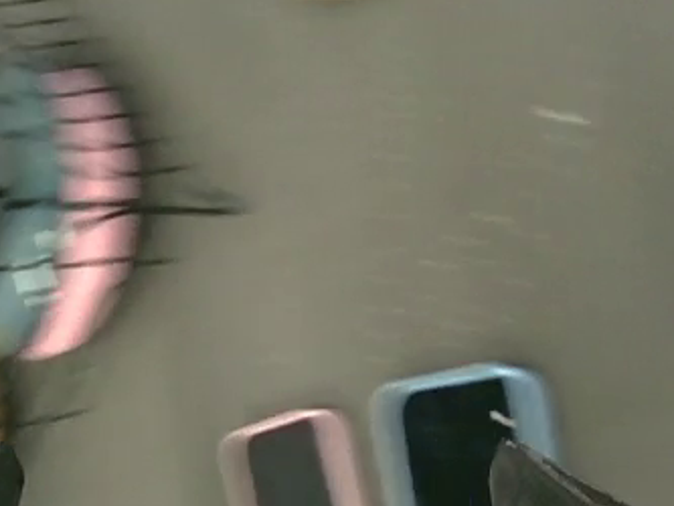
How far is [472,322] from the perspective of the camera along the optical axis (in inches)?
14.07

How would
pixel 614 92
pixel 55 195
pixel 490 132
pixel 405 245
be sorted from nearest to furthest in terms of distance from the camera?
pixel 614 92
pixel 490 132
pixel 405 245
pixel 55 195

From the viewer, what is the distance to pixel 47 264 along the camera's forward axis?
1.554 ft

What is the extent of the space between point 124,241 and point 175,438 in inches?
5.07

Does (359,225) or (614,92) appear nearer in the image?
(614,92)

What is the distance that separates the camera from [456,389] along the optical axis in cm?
35.1

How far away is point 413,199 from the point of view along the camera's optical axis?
0.380m

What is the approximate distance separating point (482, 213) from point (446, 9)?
0.310ft

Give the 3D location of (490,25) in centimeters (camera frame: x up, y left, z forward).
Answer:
(9.7, -6.5, 36.1)

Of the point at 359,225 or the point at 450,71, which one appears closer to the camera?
the point at 450,71

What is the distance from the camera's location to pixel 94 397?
535 millimetres

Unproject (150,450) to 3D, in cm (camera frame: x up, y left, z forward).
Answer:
(-12.7, 12.0, 49.4)

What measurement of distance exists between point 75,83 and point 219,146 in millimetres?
115

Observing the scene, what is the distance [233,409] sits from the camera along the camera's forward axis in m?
0.449

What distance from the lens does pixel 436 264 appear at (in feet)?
1.217

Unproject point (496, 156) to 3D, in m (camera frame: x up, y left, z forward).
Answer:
(0.040, -0.068, 0.355)

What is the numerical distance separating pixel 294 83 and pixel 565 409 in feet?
0.713

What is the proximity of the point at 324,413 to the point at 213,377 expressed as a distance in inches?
3.62

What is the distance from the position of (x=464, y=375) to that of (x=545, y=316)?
0.141 ft

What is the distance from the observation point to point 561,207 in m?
0.336

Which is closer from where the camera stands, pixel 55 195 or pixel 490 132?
pixel 490 132

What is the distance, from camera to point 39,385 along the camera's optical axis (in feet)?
1.893

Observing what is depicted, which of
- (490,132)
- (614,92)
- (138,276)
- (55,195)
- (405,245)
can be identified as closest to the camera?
(614,92)
